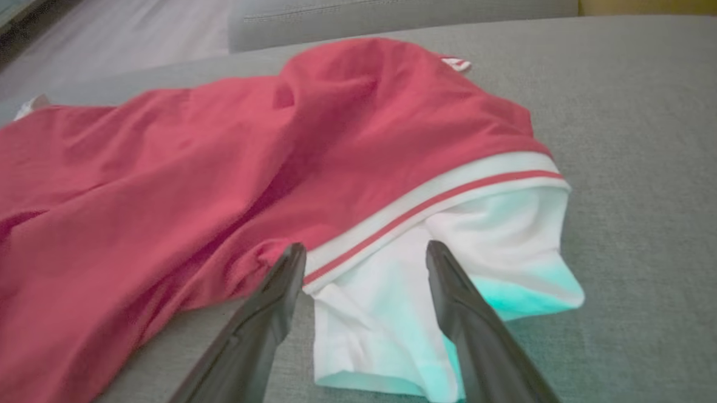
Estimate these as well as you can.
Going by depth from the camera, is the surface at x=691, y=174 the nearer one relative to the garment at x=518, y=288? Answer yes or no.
no
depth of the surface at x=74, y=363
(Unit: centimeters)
12.8 centimeters
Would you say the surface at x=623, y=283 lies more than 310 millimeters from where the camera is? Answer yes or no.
no
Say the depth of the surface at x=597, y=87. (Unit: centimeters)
20.9 centimeters
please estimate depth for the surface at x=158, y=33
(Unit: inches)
54.6 inches
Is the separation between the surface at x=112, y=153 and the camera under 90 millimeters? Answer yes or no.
no
